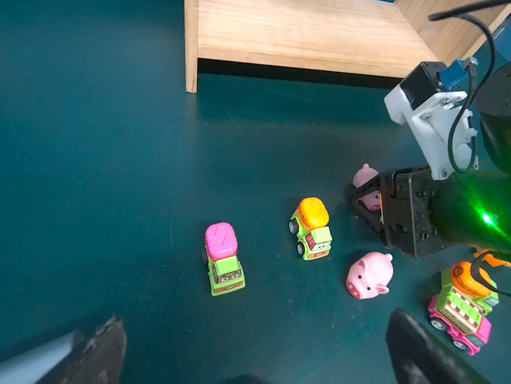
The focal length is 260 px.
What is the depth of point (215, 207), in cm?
27.0
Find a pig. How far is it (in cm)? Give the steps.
Location: (369, 275)
Edge pixels: (348, 275), (392, 275)
Size in pixels = 392 − 348 = 44 px
Real size ≈ 4.0 cm
Depth = focal length × real size / size in pixels = 260 × 4.0 / 44 = 23.6 cm
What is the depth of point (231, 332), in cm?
21.4
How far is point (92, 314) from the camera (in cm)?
20.1
